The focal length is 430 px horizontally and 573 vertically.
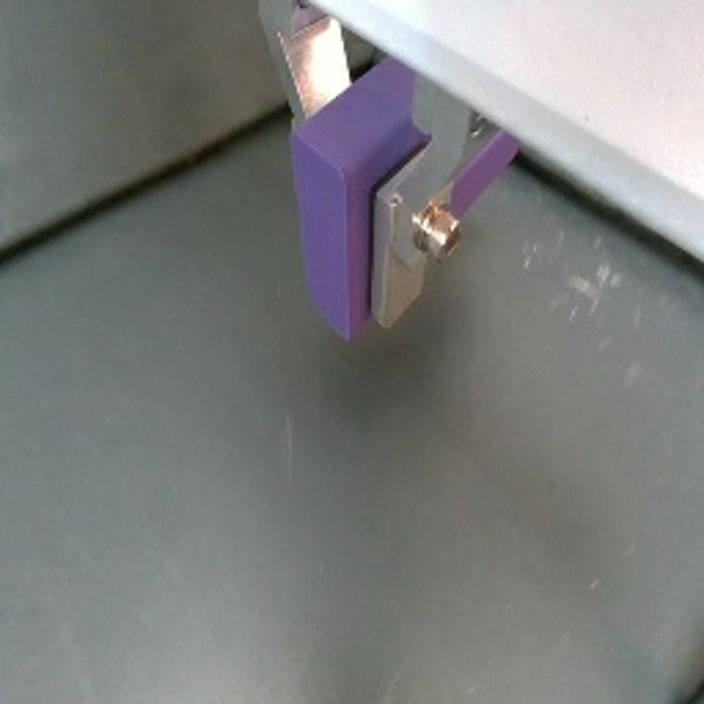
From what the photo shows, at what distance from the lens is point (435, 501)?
137 mm

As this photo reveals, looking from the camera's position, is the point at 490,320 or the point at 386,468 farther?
the point at 490,320

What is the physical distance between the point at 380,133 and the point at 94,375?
122 millimetres

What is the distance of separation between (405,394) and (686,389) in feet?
0.356

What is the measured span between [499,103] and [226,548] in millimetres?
112

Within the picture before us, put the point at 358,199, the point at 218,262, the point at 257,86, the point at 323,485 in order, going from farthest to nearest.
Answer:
1. the point at 257,86
2. the point at 218,262
3. the point at 323,485
4. the point at 358,199

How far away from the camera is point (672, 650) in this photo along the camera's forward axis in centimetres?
11.7

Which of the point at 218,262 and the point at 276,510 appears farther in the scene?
the point at 218,262

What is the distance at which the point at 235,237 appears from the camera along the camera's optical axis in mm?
201

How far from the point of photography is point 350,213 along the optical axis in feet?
0.382

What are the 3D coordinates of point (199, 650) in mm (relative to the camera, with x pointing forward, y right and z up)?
(113, -38, -60)

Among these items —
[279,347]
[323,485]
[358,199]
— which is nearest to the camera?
[358,199]

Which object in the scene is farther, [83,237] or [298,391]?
[83,237]

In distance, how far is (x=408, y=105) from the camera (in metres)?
0.116

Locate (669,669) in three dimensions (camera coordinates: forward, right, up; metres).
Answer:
(0.114, 0.087, -0.064)

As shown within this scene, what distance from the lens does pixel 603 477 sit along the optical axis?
143 mm

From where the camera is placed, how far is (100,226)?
0.202m

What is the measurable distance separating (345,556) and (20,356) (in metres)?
0.135

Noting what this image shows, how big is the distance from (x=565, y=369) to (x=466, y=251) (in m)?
0.061

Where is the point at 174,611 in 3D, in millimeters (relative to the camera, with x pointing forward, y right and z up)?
(118, -47, -54)

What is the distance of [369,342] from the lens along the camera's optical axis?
0.170 m

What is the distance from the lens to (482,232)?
8.19 inches
